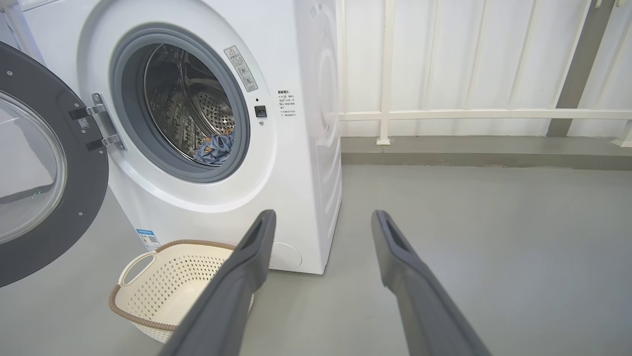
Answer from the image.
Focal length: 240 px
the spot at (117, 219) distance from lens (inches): 39
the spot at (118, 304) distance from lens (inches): 20
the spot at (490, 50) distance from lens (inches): 40
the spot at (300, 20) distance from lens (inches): 15
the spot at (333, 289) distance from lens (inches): 24
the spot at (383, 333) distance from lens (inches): 20
